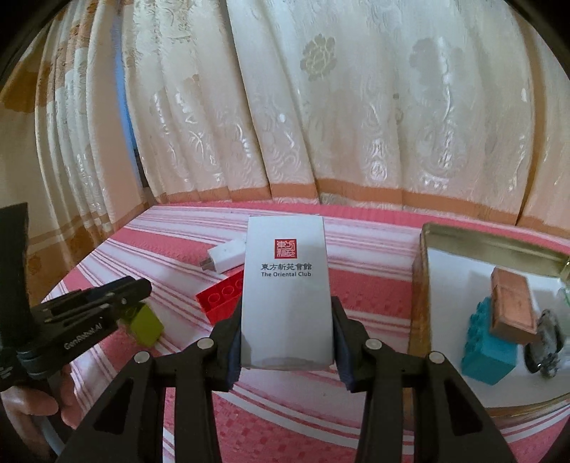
Point (224, 251) is how far from the camera? No need to be exact.
Answer:
I'd estimate 26 cm.
What's the camera depth reading for point (257, 81)? No need to be exact.
Answer:
27 cm.
How far does the camera sit from point (248, 245)? No need to be exact.
Answer:
Around 11 cm.
Which has the larger depth value, point (243, 170) or point (378, 113)?
Answer:
Point (243, 170) is the more distant one.
Which sits further from the lens, point (255, 318) or point (220, 210)?
Answer:
Probably point (220, 210).
Point (248, 245) is how far from point (257, 81)? No need to be exact.
Answer:
Somewhere around 30 cm.
